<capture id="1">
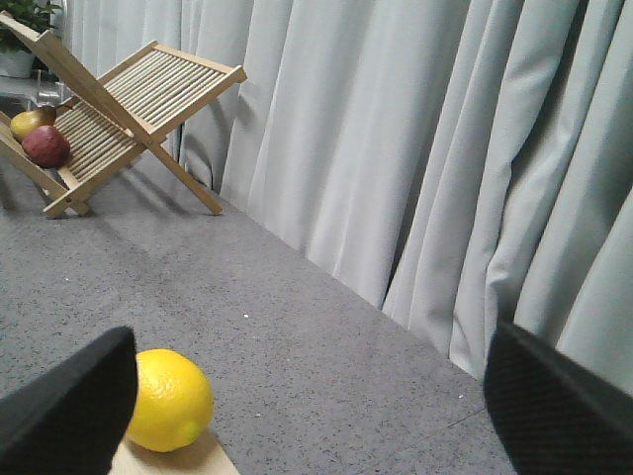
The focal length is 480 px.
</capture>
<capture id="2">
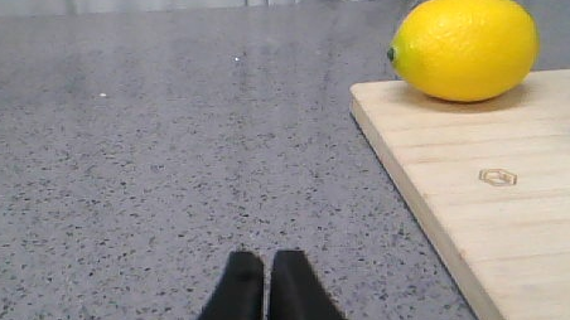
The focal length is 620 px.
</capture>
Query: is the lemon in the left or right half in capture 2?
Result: right
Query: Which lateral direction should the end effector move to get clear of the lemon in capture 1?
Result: right
